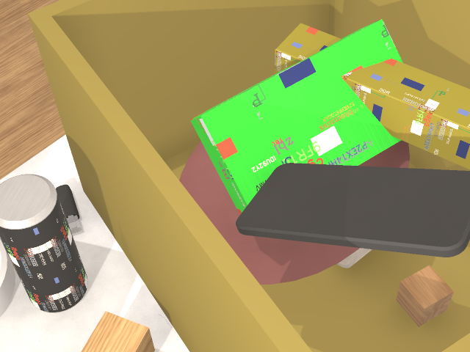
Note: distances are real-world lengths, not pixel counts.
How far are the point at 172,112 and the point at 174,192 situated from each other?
273 millimetres

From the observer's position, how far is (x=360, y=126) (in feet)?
1.941

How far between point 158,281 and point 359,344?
175mm

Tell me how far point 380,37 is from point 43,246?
12.18 inches

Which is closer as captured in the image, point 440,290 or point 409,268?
point 440,290

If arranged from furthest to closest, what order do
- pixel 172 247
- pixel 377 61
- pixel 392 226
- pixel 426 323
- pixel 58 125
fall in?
pixel 58 125 > pixel 426 323 > pixel 377 61 > pixel 172 247 > pixel 392 226

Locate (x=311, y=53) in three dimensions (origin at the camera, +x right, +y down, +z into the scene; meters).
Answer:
(0.061, -0.097, 0.604)

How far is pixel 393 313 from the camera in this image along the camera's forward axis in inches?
25.56

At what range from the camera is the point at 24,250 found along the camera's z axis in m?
0.587

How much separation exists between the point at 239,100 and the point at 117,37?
134 mm

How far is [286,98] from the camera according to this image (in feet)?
1.886

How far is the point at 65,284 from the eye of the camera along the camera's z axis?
2.091 ft

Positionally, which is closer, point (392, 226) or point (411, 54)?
point (392, 226)

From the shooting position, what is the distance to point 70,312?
2.186 ft

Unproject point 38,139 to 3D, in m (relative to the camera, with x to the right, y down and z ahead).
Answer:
(-0.467, -0.086, 1.808)

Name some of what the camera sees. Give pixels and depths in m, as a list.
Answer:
- plug (69, 207): 0.724 m
- phone (363, 208): 0.493 m

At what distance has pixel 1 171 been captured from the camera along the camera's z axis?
1.748 m

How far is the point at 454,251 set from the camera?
43.8 cm
